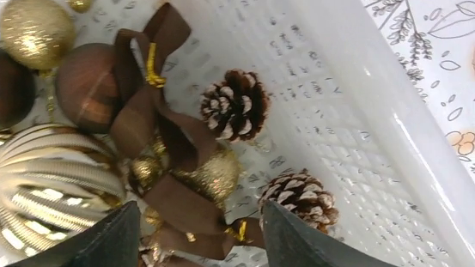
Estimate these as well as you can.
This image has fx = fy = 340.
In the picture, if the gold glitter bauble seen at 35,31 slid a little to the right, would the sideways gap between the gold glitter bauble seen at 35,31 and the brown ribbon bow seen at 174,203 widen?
no
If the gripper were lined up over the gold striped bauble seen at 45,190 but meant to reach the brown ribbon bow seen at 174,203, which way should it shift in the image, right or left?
right
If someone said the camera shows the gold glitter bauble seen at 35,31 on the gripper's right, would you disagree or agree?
disagree
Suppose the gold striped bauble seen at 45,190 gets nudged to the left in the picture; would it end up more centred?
no
